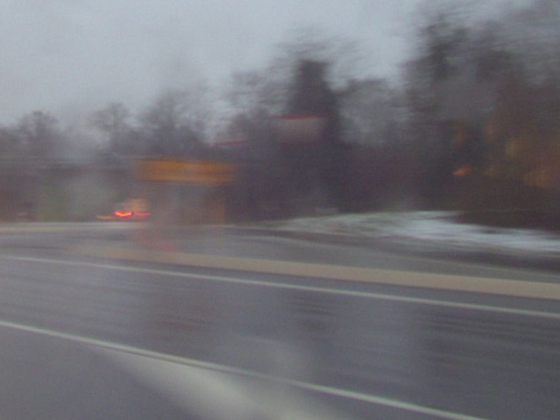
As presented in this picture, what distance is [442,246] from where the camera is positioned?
93.7 ft

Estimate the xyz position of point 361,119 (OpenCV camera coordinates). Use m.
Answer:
(1.59, -1.80, 16.20)

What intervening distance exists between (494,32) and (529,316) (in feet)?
66.4

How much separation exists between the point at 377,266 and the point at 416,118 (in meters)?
31.4

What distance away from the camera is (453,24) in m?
40.5

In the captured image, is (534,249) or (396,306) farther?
(534,249)

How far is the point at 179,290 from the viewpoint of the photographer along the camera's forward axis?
36.3ft

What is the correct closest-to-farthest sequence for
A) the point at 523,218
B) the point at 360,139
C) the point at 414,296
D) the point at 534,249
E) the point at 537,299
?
the point at 537,299 → the point at 414,296 → the point at 360,139 → the point at 534,249 → the point at 523,218

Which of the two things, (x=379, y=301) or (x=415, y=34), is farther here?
(x=415, y=34)

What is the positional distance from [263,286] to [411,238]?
20.6 metres

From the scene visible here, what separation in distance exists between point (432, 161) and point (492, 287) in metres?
31.3

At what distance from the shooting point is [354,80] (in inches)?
627

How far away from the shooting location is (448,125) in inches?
1620

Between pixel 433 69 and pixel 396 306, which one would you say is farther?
pixel 433 69

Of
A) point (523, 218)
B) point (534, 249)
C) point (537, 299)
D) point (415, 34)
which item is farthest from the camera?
point (415, 34)

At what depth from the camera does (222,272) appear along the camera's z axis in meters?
12.4

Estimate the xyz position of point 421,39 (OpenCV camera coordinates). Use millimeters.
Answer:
(6983, -8434, 40768)

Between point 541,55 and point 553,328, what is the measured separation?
19.1m

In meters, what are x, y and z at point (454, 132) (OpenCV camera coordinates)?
(8.55, -3.85, 41.18)

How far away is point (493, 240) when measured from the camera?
2788 centimetres

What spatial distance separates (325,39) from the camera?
16.0 metres

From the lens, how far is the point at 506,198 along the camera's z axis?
94.1ft

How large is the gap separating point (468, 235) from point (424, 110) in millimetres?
10572
